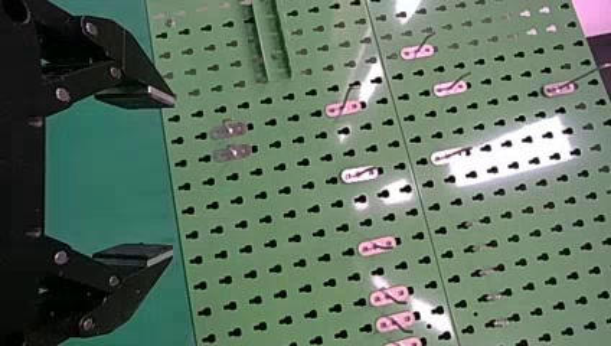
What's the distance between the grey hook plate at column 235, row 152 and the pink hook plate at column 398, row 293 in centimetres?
46.2 centimeters.
